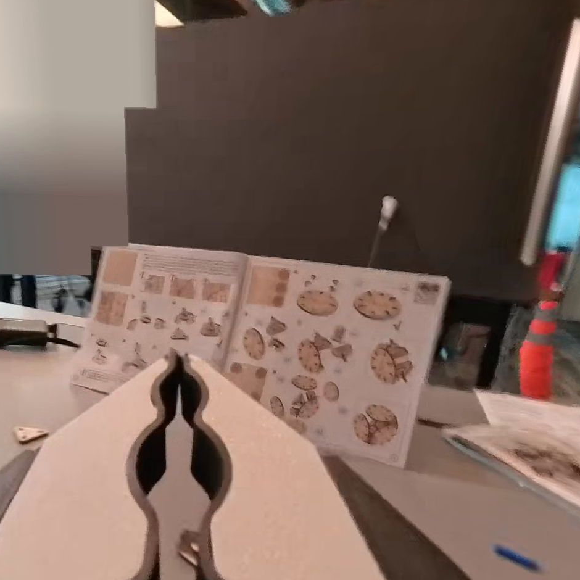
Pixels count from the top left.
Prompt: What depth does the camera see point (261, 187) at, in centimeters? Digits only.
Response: 55.9

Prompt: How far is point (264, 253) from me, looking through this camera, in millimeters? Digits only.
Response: 535

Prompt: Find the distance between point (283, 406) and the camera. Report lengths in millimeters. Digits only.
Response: 466

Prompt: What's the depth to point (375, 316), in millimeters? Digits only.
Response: 479

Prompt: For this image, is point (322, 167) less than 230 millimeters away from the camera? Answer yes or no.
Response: No

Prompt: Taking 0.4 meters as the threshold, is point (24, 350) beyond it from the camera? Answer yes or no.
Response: Yes

